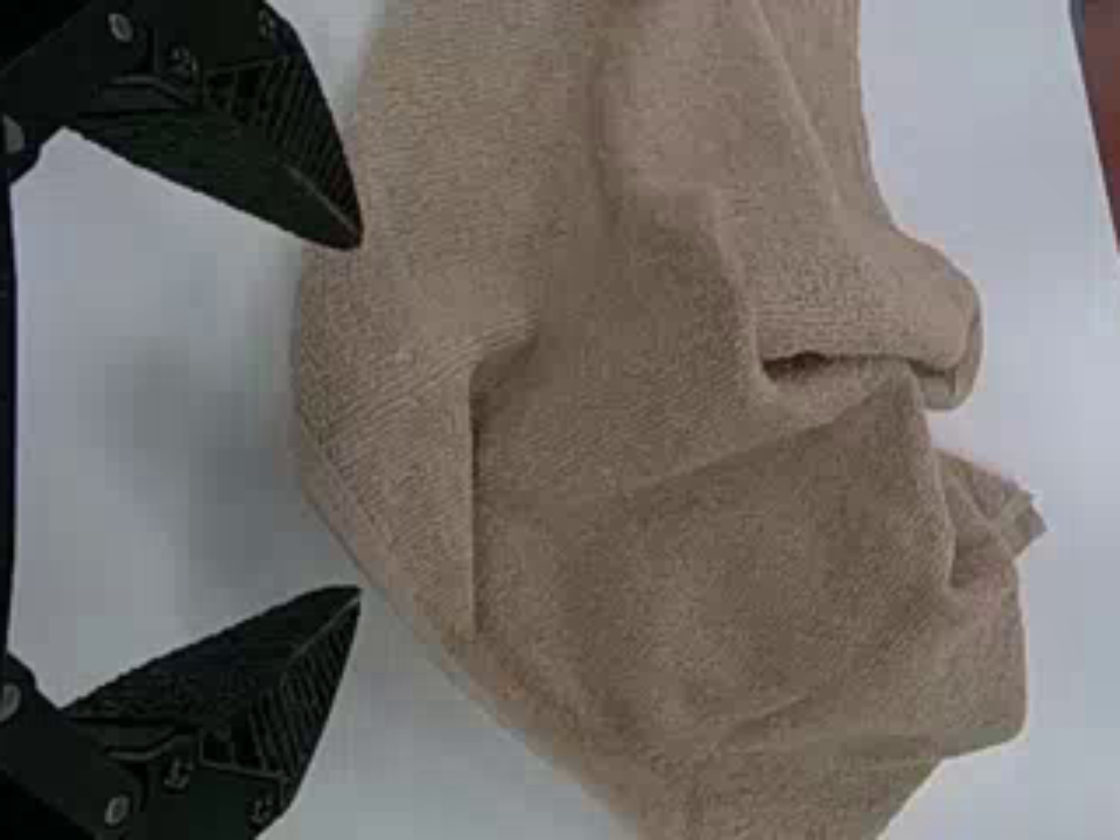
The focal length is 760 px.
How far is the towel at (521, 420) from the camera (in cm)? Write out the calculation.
Actual size ≈ 22.8 cm
Opposite edges: (299, 420), (925, 420)
Size in pixels = 925 - 299 = 626 px
Depth = focal length · actual size / size in pixels = 760 · 22.8 / 626 = 27.7 cm
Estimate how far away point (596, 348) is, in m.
0.260
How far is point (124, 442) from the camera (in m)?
0.200
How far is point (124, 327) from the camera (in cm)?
20.1
